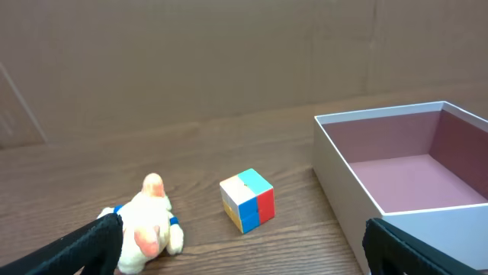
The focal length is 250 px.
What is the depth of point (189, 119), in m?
0.61
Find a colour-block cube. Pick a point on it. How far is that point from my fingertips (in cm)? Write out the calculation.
Where the fingertips would meet: pixel (242, 225), depth ≈ 9.5 cm
Colour-block cube: pixel (246, 190), depth ≈ 29.0 cm
Ahead = object depth - fingertip depth = 29.0 - 9.5 = 19.5 cm
Right of the fingertips ≈ 0.3 cm
Down from the fingertips ≈ 2.8 cm
Distance = √(ahead² + right² + down²) = √(19.5² + 0.3² + 2.8²) = 19.7 cm
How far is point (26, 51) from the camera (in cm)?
49.2
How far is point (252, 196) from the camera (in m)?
0.28
